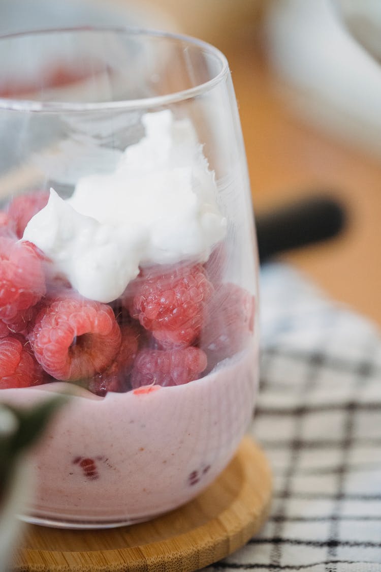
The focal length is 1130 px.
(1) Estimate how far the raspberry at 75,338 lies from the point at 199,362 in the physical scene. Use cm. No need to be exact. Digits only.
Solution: 3
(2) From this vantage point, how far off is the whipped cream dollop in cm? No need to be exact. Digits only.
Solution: 25
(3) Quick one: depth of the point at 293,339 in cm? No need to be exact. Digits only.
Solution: 37
